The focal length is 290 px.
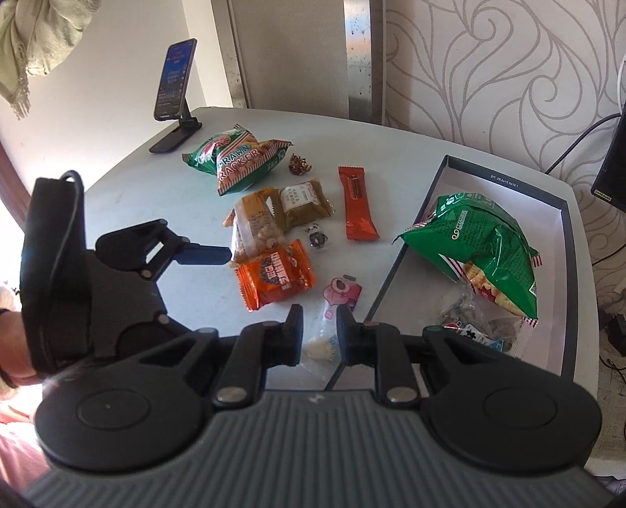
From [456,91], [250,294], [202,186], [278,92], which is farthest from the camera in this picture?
[278,92]

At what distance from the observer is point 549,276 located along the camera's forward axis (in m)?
0.235

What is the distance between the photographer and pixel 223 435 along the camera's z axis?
0.042m

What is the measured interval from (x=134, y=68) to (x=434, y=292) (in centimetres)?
81.8

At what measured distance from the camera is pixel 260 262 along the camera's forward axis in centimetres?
25.6

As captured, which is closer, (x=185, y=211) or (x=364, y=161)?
(x=185, y=211)

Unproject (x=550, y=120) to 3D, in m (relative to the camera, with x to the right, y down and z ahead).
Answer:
(0.425, -0.218, 0.367)

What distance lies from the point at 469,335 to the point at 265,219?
0.205 metres

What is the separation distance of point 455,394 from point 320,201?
0.270 m

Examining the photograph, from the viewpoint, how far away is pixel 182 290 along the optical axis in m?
0.268

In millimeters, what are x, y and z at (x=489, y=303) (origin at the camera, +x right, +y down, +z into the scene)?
(137, 51, 198)

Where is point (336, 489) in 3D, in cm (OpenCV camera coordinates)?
(0.3, 3.8, 3.2)

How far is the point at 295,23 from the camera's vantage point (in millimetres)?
456

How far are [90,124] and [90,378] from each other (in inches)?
29.52

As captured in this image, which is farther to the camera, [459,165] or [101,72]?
[101,72]

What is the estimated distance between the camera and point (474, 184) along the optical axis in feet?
1.031

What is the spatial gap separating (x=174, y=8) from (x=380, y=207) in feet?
2.636

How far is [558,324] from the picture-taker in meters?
0.191

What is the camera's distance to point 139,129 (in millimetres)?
648

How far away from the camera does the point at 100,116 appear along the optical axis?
0.525 m

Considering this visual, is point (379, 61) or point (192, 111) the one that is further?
point (192, 111)

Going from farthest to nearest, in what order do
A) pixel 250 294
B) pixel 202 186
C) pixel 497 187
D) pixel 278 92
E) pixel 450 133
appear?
1. pixel 278 92
2. pixel 450 133
3. pixel 202 186
4. pixel 497 187
5. pixel 250 294

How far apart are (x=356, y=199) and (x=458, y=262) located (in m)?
0.146
